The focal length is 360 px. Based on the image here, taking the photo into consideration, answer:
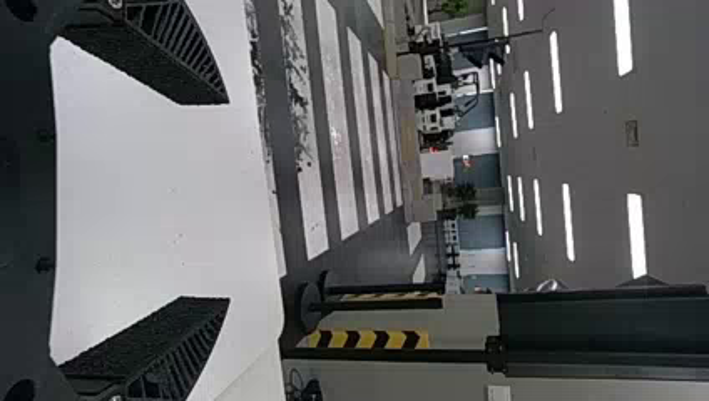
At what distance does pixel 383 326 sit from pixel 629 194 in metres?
2.902

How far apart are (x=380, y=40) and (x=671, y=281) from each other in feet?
15.955

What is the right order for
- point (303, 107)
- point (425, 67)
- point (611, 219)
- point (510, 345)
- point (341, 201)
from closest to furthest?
point (510, 345), point (303, 107), point (341, 201), point (611, 219), point (425, 67)

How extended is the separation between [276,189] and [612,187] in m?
3.791

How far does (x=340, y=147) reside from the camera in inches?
134.58

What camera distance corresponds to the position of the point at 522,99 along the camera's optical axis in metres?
8.802

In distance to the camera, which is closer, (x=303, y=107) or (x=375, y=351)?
(x=375, y=351)

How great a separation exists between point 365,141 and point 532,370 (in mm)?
3269

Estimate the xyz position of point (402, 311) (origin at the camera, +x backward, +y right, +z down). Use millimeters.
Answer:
(-2592, 299, 806)

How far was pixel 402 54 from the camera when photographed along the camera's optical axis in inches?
256.01

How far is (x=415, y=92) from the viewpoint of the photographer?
8.850 m

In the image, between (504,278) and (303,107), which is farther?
(504,278)

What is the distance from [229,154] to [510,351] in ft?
4.104

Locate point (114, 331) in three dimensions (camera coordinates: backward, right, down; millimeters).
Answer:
(-342, -233, 126)

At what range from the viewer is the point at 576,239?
5562mm

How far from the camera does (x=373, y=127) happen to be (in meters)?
4.832

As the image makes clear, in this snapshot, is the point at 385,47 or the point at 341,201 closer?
the point at 341,201

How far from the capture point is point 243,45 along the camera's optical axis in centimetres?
60.5

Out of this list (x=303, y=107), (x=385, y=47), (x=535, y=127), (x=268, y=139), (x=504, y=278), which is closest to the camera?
(x=268, y=139)

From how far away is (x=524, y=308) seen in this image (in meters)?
1.425

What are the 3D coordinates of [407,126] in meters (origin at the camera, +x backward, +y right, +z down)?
(-7.299, 0.942, -1.464)

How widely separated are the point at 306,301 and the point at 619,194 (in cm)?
355.0

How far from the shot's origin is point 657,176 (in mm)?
3085
